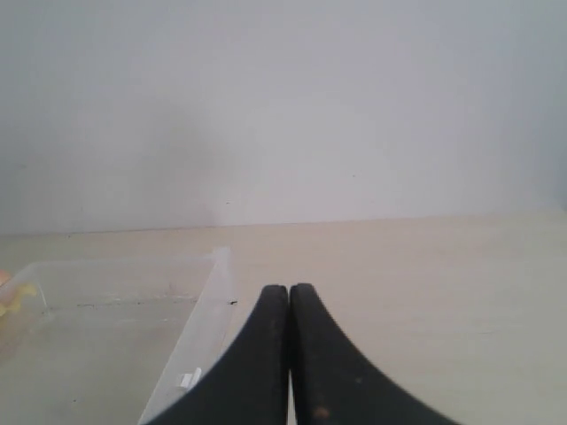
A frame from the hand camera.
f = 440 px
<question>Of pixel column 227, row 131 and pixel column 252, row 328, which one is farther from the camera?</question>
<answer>Pixel column 227, row 131</answer>
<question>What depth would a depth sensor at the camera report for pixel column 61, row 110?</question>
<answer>Around 63.7 cm</answer>
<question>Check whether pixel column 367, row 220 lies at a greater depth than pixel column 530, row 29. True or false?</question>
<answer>True</answer>
